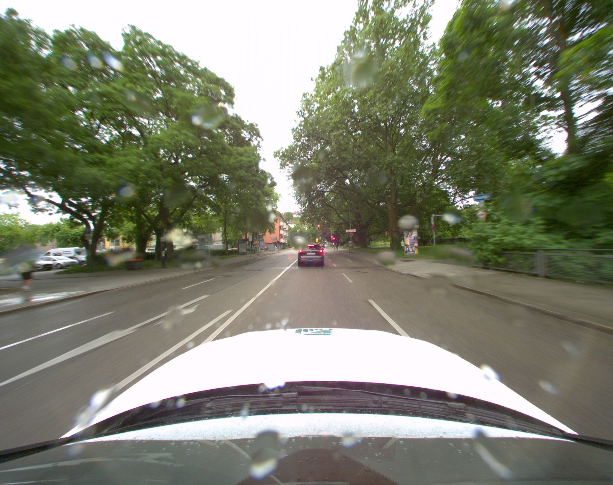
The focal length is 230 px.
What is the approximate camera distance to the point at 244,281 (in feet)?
32.7

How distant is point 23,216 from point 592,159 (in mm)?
102069

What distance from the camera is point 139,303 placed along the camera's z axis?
21.8 ft

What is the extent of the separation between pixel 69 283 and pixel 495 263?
20343mm

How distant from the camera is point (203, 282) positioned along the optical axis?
1018 centimetres

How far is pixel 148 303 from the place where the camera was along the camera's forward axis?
6595 millimetres

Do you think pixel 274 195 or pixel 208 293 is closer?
pixel 208 293

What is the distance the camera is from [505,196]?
9955mm

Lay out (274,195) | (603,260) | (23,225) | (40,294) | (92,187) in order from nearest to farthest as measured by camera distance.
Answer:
1. (603,260)
2. (40,294)
3. (92,187)
4. (274,195)
5. (23,225)

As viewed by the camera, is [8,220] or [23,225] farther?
[23,225]

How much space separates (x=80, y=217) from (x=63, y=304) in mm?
18002

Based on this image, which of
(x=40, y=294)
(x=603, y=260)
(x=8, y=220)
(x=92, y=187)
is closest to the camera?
(x=603, y=260)

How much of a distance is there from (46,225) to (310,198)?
6743 centimetres

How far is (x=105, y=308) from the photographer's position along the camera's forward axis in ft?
20.4

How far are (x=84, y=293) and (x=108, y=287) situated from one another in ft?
4.42

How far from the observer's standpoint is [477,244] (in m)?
10.5

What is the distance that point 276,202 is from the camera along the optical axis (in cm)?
5247

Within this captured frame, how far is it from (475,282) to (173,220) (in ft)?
90.3

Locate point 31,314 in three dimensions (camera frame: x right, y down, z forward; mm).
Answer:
(-7347, 1895, 6038)

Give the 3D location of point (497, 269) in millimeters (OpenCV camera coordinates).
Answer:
(7965, 1205, 9756)

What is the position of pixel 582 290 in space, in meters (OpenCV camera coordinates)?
(6.89, 1.24, 5.82)

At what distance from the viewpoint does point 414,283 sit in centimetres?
851

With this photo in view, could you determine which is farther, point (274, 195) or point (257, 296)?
point (274, 195)
